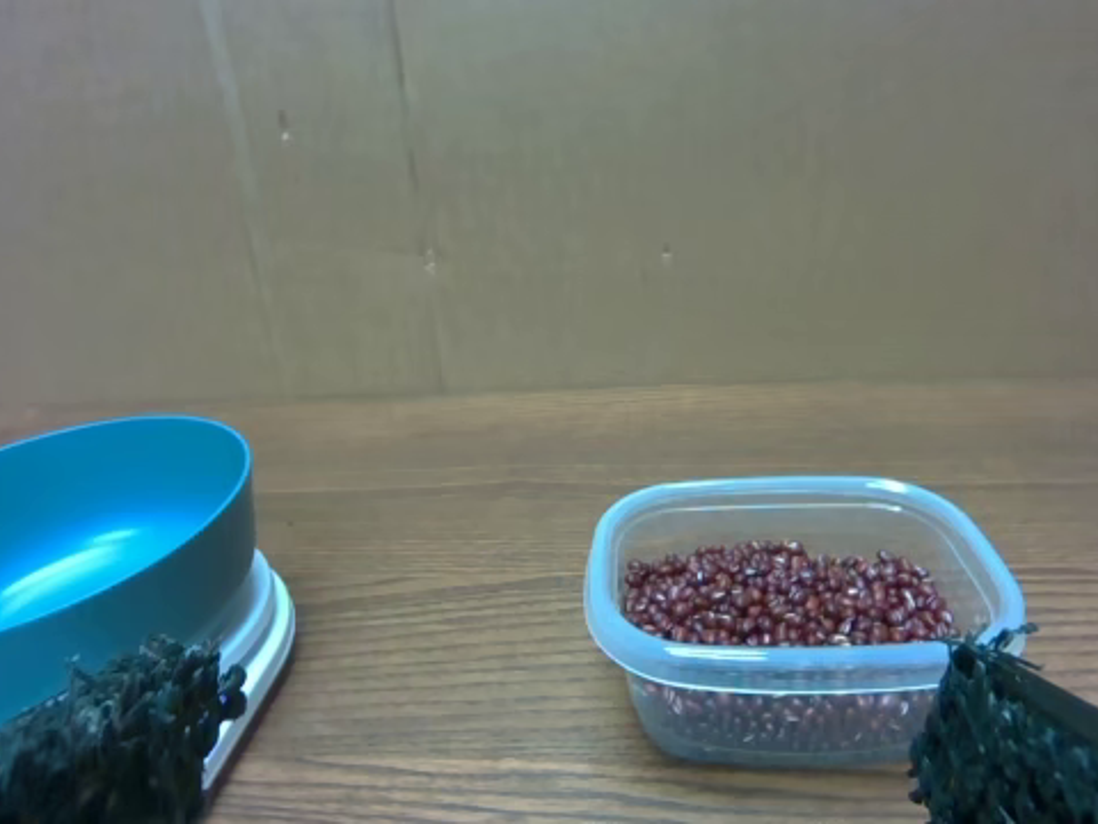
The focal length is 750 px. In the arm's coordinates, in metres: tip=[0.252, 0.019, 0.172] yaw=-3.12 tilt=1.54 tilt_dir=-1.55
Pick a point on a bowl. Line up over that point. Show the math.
Bowl: pixel (67, 548)
Spot straight below the gripper: below the image
Error right in the image ≈ -0.270 m
Error up in the image ≈ 0.230 m
Image right, in the arm's axes = (cos(yaw), sin(yaw)) = (cos(-3.12), sin(-3.12)) = (-1.000, -0.022)
Image up, in the arm's axes = (-sin(yaw), cos(yaw)) = (0.022, -1.000)
Move = error right × image right + error up × image up = -0.270 × (-1.000, -0.022) + 0.230 × (0.022, -1.000) = (0.275, -0.224) m
Goal = tip + move = (0.252, 0.019) + (0.275, -0.224) = (0.527, -0.205) m
Distance to move = √(0.275² + (-0.224)²) = 0.355 m
Lined up before the move (within 0.02 m)? 0.355 ≥ 0.02, so no
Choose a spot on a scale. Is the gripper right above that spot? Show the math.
Scale: pixel (255, 626)
Spot straight below the gripper: below the image
Error right in the image ≈ -0.159 m
Error up in the image ≈ 0.186 m
Image right, in the arm's axes = (cos(yaw), sin(yaw)) = (cos(-3.12), sin(-3.12)) = (-1.000, -0.022)
Image up, in the arm's axes = (-sin(yaw), cos(yaw)) = (0.022, -1.000)
Move = error right × image right + error up × image up = -0.159 × (-1.000, -0.022) + 0.186 × (0.022, -1.000) = (0.163, -0.183) m
Goal = tip + move = (0.252, 0.019) + (0.163, -0.183) = (0.415, -0.164) m
Distance to move = √(0.163² + (-0.183)²) = 0.245 m
Lined up (within 0.02 m)? 0.245 ≥ 0.02, so no
